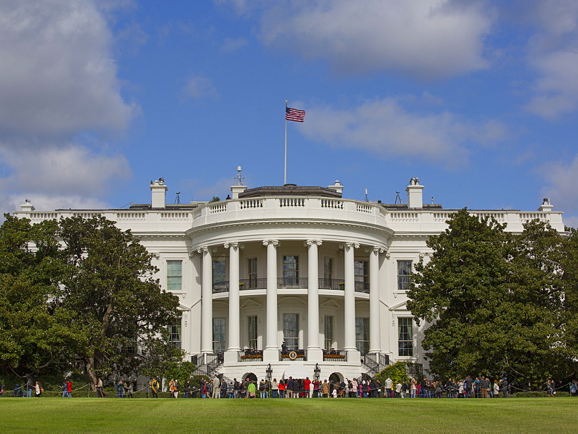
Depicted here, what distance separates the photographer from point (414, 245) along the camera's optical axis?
54720 millimetres

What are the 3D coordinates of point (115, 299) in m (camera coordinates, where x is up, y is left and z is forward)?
(-4.13, 8.68, 43.61)

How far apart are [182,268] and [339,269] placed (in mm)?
9769

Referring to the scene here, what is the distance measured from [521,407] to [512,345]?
1579 centimetres

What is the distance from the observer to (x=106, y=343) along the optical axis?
1713 inches

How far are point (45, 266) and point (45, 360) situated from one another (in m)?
4.72

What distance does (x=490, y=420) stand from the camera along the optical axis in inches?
858

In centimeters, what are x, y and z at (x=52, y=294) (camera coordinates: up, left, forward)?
(-388, 1186, 4381)

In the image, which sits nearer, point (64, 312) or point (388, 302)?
point (64, 312)

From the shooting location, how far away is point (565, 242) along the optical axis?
4526cm

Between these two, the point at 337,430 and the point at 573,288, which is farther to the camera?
the point at 573,288

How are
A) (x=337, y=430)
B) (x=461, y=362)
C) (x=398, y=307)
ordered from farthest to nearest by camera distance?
(x=398, y=307) → (x=461, y=362) → (x=337, y=430)

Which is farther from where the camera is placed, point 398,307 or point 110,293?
point 398,307

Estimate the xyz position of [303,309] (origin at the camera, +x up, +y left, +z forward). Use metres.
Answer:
(-5.51, -0.85, 51.96)

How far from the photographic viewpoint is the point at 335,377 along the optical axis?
47.9m

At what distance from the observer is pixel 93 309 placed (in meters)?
44.7

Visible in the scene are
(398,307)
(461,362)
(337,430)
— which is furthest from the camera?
(398,307)

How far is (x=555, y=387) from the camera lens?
43.7 meters

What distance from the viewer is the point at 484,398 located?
112 feet

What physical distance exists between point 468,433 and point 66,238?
106 ft

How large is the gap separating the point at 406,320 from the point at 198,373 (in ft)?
44.1

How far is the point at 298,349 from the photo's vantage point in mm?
49591

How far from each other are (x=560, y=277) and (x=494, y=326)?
508cm
